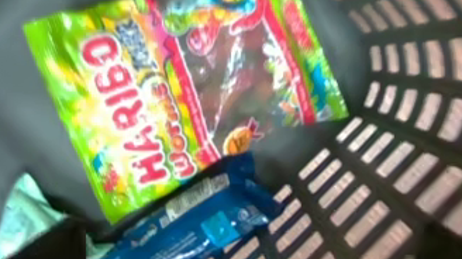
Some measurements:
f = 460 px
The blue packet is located 22.0 cm from the end effector's fingertips.
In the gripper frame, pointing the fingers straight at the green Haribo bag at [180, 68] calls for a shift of 4.3 cm left and 5.7 cm down.
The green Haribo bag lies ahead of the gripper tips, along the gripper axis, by 21.3 cm.
